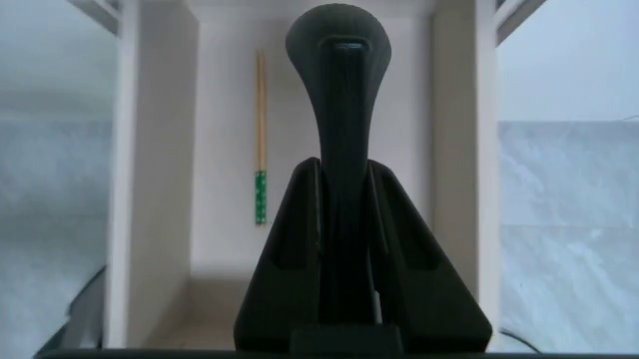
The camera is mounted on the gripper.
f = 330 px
Depth check: which is nearer the camera, the drawer floor located at (x=399, y=150) or the surface at (x=573, y=257)? -> the drawer floor located at (x=399, y=150)
Depth check: which is nearer the camera, the surface at (x=59, y=277) or the surface at (x=417, y=185)? -> the surface at (x=417, y=185)
Depth check: which is nearer the camera, the surface at (x=539, y=255) or the surface at (x=435, y=214)? -> the surface at (x=435, y=214)
what depth is the surface at (x=99, y=179) at
In inches, please. -> 31.0 inches
what is distance of the surface at (x=531, y=343) to the camera
In inches, please. -> 27.6 inches
